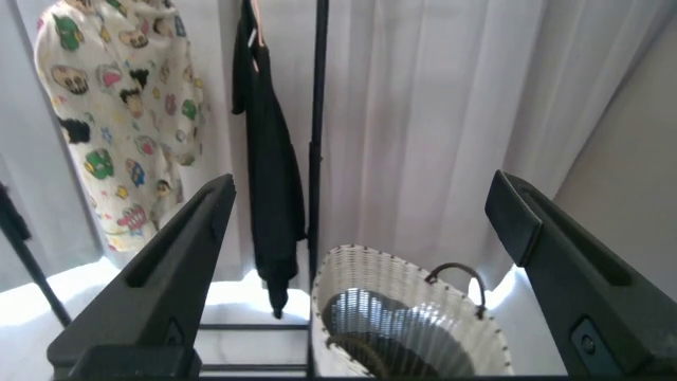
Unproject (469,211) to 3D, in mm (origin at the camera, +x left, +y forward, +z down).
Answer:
(-432, 1093, 62)

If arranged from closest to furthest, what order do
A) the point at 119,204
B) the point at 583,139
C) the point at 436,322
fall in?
the point at 119,204
the point at 436,322
the point at 583,139

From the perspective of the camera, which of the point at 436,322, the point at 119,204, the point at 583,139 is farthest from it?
the point at 583,139

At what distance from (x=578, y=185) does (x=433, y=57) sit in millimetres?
771

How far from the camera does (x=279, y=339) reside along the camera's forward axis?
1.104 m

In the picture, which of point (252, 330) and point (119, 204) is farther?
point (252, 330)

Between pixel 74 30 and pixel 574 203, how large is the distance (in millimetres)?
1442

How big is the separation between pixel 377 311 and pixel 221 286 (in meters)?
0.610

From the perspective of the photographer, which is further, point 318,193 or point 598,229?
point 598,229

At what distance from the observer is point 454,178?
101.0 centimetres

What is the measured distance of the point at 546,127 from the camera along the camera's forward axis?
101.1cm

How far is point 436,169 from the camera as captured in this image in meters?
0.991

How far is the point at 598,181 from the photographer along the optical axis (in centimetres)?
109.9

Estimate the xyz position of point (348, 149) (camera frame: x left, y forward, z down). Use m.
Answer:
(-0.037, 0.943, -0.117)

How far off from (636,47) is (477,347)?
0.934m

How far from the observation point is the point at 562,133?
1045 millimetres

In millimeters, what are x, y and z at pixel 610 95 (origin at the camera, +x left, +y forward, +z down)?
(-842, 1017, -294)

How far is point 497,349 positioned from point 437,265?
571 mm

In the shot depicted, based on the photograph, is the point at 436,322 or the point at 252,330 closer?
the point at 436,322

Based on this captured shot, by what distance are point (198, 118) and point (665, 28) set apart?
1.239 m

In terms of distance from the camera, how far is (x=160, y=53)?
604 mm

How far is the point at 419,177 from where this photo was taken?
3.293ft

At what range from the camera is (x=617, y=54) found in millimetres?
933
